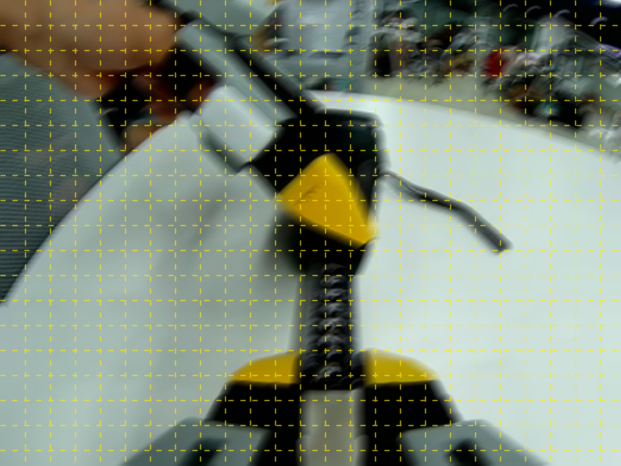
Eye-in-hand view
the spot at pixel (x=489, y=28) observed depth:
4201 millimetres
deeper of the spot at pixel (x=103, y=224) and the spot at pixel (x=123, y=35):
the spot at pixel (x=103, y=224)
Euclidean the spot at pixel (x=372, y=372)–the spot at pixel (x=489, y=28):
6885 millimetres
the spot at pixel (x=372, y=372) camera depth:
89 millimetres
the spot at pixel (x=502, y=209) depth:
256 millimetres
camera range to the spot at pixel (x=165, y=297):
172 millimetres
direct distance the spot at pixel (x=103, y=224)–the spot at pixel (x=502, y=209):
379 millimetres
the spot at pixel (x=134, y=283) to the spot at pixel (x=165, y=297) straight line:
29 millimetres
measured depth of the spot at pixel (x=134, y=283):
177 millimetres
